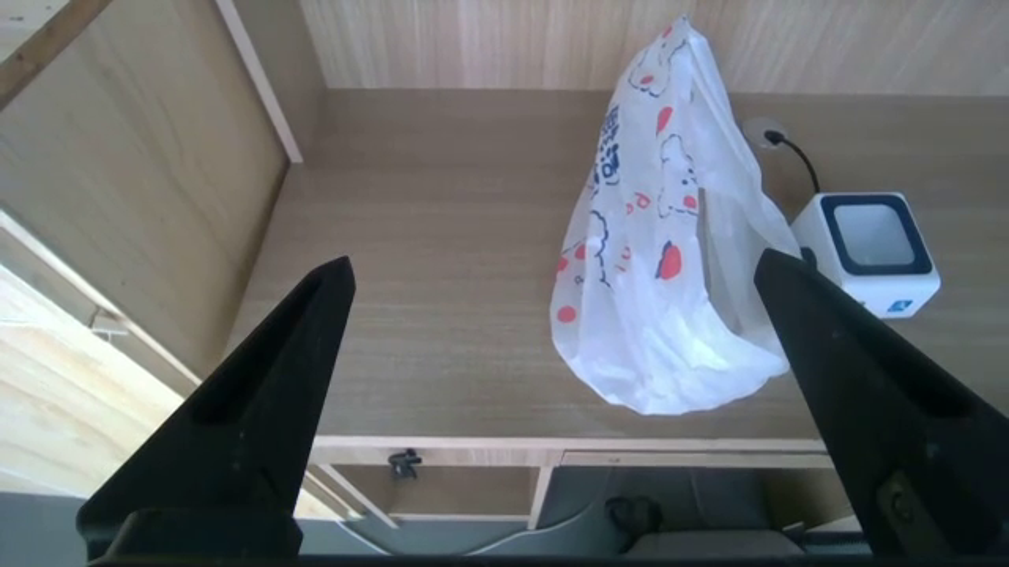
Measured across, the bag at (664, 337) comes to 21 centimetres.
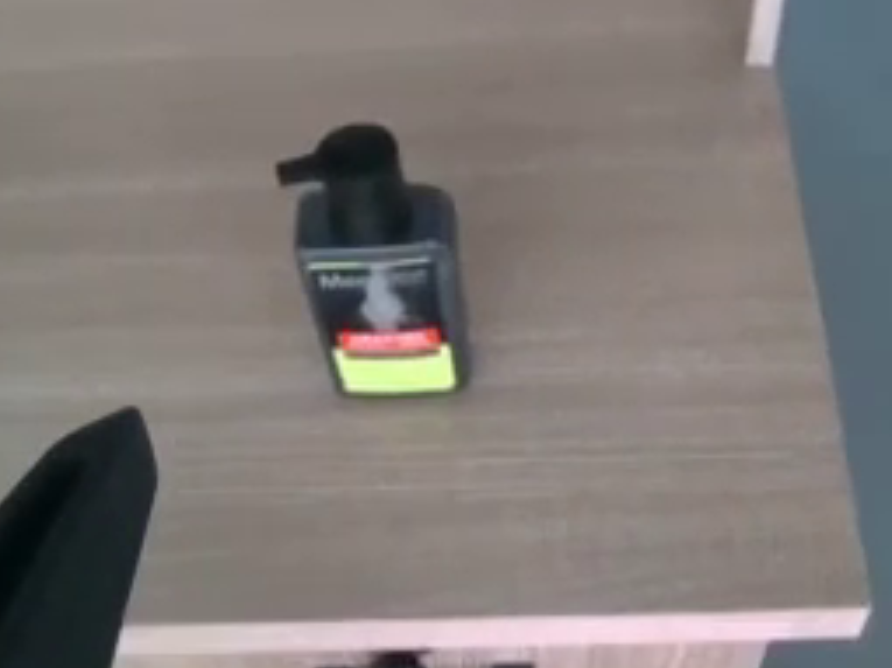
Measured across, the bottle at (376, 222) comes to 6 centimetres.
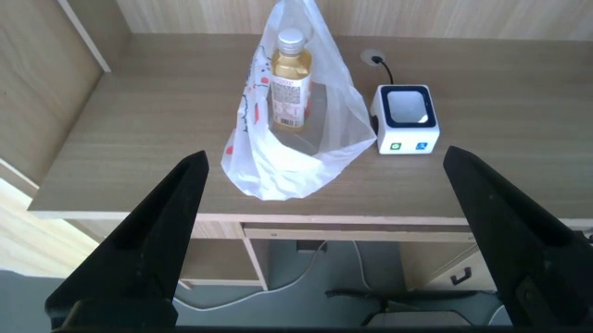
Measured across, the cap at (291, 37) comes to 4 centimetres.
